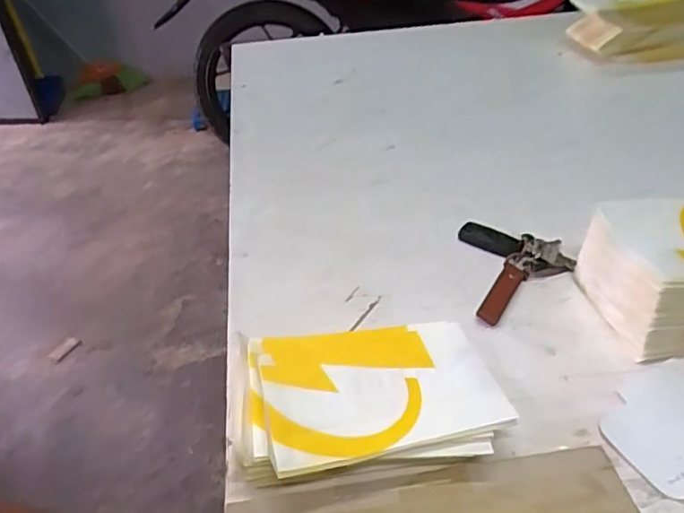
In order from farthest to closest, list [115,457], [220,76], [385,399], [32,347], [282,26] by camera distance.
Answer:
[220,76] → [282,26] → [32,347] → [115,457] → [385,399]

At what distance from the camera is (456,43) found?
3.463 ft

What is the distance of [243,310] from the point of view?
599mm

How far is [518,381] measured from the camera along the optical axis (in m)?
0.490

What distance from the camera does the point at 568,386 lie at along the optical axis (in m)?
0.482

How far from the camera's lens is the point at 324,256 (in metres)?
0.651

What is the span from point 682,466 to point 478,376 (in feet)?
0.514

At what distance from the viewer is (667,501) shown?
39.9 centimetres

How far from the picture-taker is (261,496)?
419 millimetres

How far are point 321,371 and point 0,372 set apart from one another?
142.0cm

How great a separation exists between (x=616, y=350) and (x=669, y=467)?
0.114 m

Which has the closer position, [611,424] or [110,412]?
[611,424]

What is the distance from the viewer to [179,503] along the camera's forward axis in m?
1.221

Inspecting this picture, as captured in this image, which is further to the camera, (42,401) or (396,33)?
(42,401)

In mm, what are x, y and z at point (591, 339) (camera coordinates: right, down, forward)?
(225, 75, 518)

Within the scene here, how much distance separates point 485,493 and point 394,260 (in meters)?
0.277

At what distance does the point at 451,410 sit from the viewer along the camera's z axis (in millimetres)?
413

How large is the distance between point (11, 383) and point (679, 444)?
61.16 inches

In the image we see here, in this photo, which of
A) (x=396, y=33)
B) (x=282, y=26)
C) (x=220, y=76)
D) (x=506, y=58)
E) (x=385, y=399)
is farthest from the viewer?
(x=220, y=76)

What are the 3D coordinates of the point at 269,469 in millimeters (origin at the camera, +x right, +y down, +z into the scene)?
(-52, 151, 407)

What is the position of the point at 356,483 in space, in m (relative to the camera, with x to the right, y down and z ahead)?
(0.011, 0.168, 0.423)

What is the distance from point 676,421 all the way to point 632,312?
0.091 m
